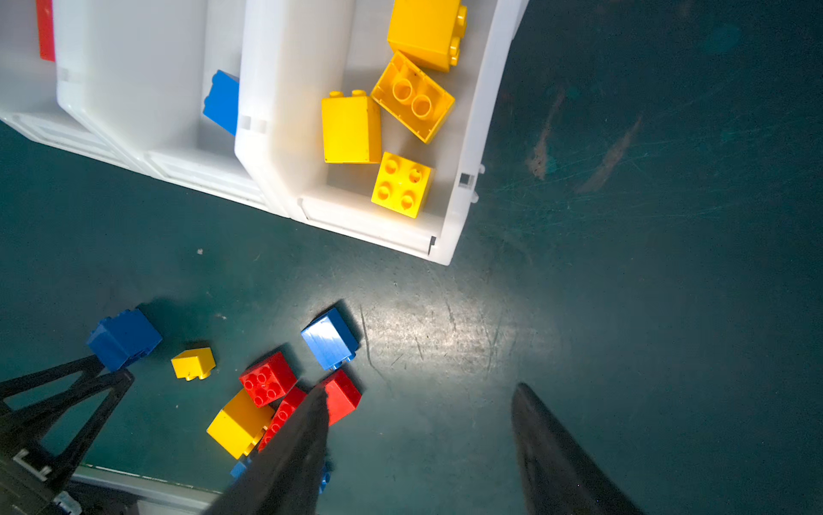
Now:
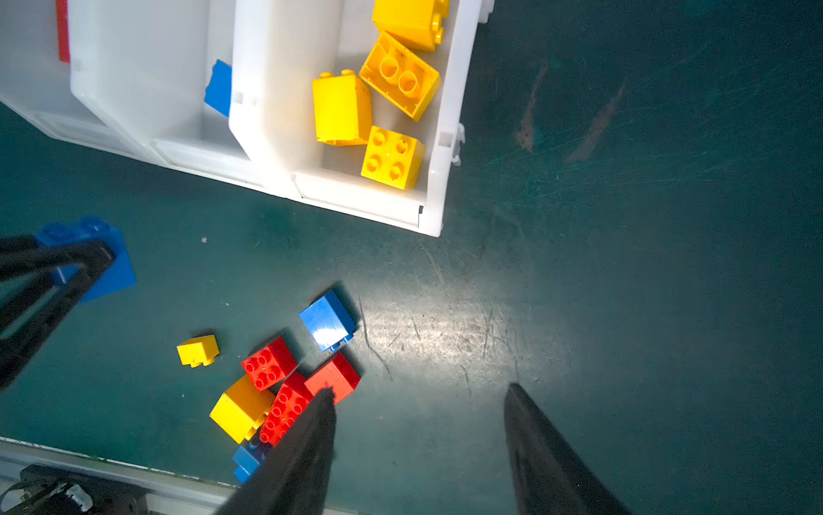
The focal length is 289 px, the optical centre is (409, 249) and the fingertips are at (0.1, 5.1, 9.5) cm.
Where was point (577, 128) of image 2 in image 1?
[591, 159]
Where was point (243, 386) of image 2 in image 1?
[241, 402]
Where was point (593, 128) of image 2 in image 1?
[607, 160]
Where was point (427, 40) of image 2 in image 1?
[443, 63]
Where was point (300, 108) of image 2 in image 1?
[308, 129]
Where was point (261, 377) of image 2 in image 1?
[260, 394]
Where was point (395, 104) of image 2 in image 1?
[408, 128]
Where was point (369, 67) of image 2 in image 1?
[381, 87]
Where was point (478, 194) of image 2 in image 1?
[488, 220]
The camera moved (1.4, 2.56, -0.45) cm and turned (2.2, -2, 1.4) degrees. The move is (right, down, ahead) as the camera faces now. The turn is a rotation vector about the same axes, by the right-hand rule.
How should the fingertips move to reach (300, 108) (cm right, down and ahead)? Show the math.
In image 1: (308, 129)
Lens distortion: small
Corrected for the turn = (308, 129) rotated by (-2.2, 2, -1.4) degrees = (318, 145)
Disparity in y = 145 - 108 = 37 px
Pixels from centre = 145 - 249 = -104 px
Depth = (focal length * move down - pixels from centre * move ahead) / disparity = (289 * 2.56 - (-104) * (-0.45)) / 37 = (739.84 - 46.8) / 37 = 693.04 / 37 = 18.7 cm
Right of the camera ~ -7.1 cm
Down from the camera ~ -8.5 cm
From the fingertips = (right, down, depth) - fingertips = (-7.1, -8.5, 18.7) - (0.1, 5.1, 9.5) = (-7.2, -13.6, 9.2) cm
Would closing now pinch that exact spot? no
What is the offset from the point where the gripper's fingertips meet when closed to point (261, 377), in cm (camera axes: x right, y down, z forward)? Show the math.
In image 1: (260, 394)
Lens distortion: small
Corrected for the turn = (260, 394) rotated by (-2.2, 2, -1.4) degrees = (273, 409)
Disparity in y = 409 - 377 = 32 px
Pixels from centre = 409 - 249 = 160 px
Depth = (focal length * move down - pixels from centre * move ahead) / disparity = (289 * 2.56 - 160 * (-0.45)) / 32 = (739.84 - (-72)) / 32 = 811.84 / 32 = 25.4 cm
Right of the camera ~ -13.1 cm
Down from the camera ~ 10.6 cm
From the fingertips = (right, down, depth) - fingertips = (-13.1, 10.6, 25.4) - (0.1, 5.1, 9.5) = (-13.2, 5.5, 15.9) cm
Would closing now pinch that exact spot? no
